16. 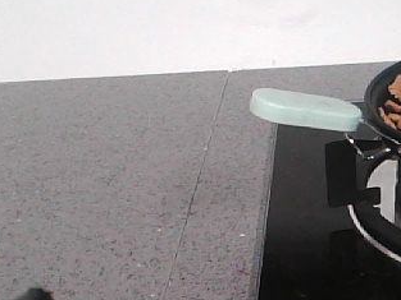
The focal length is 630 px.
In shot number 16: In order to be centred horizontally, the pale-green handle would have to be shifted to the left.
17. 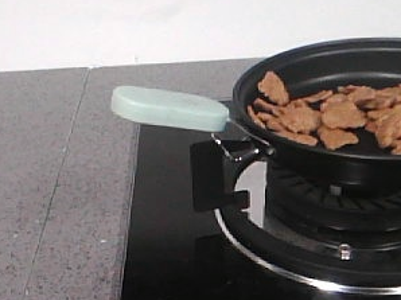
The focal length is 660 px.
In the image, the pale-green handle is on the left.
